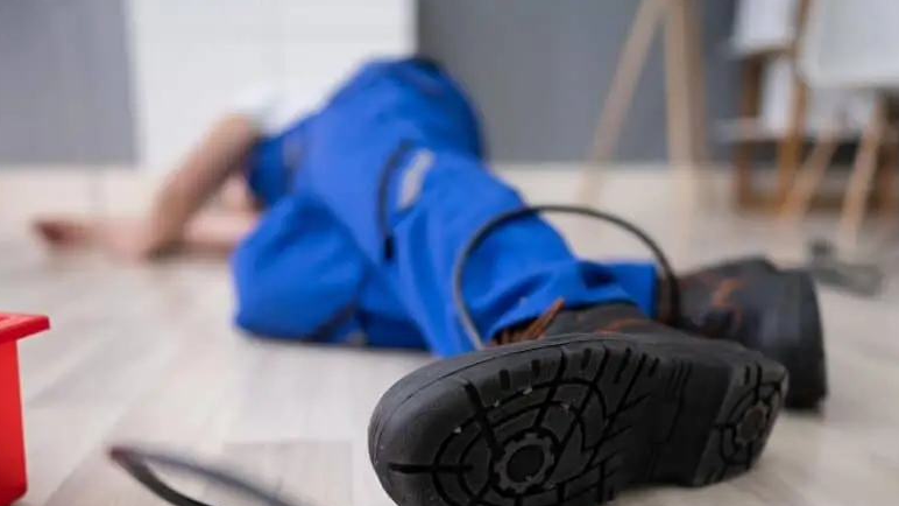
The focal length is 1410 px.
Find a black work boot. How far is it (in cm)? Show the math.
Position in the image: (570, 422)
Opposite edges: (373, 457), (784, 379)
Apparent size = √((784 - 373)² + (457 - 379)²) = 418 px
Real size ≈ 28.9 cm
Distance from the camera = focal length · real size / apparent size = 1410 · 28.9 / 418 = 97.5 cm
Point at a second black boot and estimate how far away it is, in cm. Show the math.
Position in the image: (759, 317)
Opposite edges: (688, 274), (825, 362)
Apparent size = √((825 - 688)² + (362 - 274)²) = 163 px
Real size ≈ 14.0 cm
Distance from the camera = focal length · real size / apparent size = 1410 · 14.0 / 163 = 121.1 cm
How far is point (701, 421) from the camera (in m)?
1.04
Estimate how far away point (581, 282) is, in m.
1.15
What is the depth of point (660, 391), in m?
1.00
